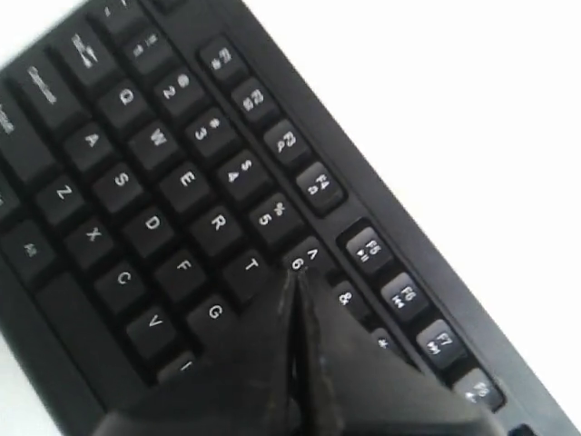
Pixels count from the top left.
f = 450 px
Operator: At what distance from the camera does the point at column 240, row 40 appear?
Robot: 16.4 cm.
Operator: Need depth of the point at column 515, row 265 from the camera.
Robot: 17.9 cm.
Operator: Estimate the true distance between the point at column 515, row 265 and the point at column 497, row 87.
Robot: 7.4 cm.
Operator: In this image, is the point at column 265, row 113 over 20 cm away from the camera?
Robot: No.
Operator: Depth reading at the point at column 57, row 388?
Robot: 16.0 cm.
